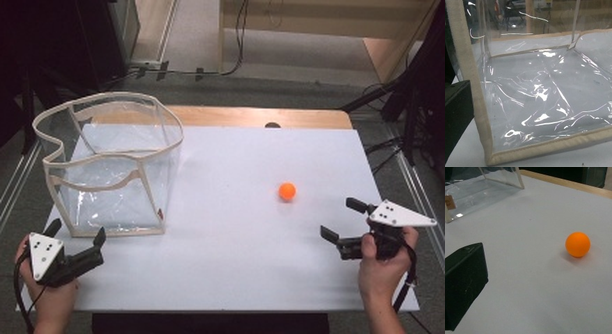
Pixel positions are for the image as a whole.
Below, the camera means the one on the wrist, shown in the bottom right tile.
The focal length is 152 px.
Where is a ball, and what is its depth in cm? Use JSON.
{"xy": [578, 244], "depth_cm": 23.1}
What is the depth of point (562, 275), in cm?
22.7
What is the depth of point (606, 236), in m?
0.288
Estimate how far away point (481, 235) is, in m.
0.312
